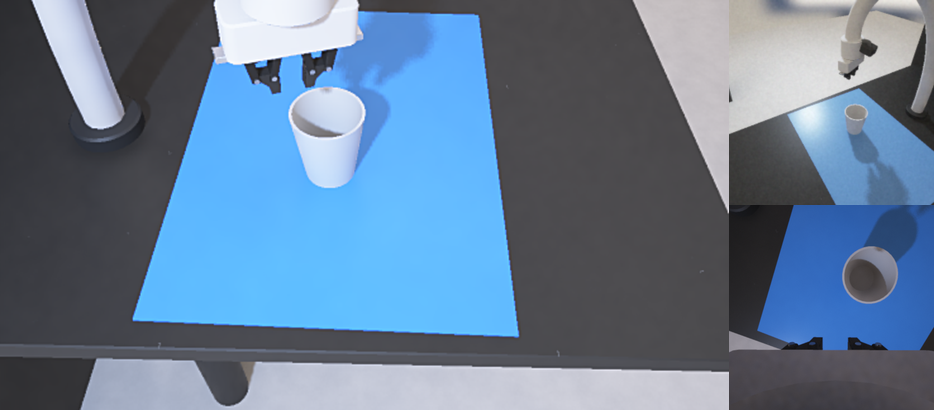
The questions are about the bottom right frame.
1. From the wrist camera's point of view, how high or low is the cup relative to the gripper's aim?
up 6.8 cm
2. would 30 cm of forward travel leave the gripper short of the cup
nope
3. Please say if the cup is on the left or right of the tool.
right
